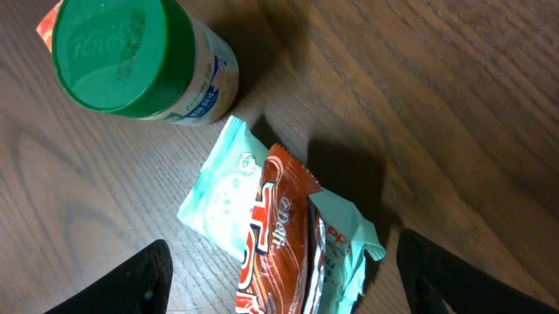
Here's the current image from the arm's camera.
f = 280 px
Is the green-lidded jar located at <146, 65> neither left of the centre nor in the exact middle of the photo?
no

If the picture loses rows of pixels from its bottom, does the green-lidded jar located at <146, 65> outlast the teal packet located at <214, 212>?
yes

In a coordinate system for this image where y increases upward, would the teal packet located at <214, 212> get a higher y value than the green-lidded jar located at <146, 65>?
no

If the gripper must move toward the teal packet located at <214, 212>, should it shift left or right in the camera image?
left

